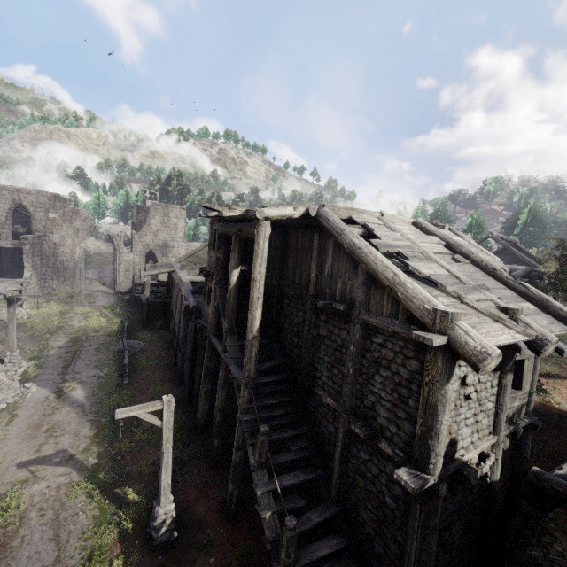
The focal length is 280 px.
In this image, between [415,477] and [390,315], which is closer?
[415,477]

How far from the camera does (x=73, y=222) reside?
31.2 meters

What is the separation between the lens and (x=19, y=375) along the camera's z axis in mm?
16766

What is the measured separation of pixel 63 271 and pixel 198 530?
32066mm

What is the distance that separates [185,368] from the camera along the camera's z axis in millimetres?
15859

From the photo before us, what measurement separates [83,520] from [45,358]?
13315 millimetres

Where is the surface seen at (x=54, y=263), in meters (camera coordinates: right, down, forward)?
(-24.68, -2.15, 30.55)

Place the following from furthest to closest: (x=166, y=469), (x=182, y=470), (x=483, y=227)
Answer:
1. (x=483, y=227)
2. (x=182, y=470)
3. (x=166, y=469)

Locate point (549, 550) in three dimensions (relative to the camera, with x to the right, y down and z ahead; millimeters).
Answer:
(7879, 7906, 8391)

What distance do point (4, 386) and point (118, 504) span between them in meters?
10.4

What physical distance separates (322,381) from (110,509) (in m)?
8.68

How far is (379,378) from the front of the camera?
718cm

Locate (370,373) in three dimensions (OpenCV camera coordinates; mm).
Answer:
(2295, 2365, 7457)

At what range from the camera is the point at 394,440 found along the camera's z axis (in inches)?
264

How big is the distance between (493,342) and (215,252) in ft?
34.9

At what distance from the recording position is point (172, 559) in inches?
339

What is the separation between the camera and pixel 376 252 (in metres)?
7.65

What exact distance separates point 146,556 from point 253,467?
446 centimetres

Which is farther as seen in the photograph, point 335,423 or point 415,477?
point 335,423

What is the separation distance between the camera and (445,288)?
22.6 feet

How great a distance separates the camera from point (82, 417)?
13.9 metres

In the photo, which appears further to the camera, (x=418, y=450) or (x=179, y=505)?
(x=179, y=505)

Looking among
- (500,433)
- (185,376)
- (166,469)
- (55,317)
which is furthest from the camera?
(55,317)
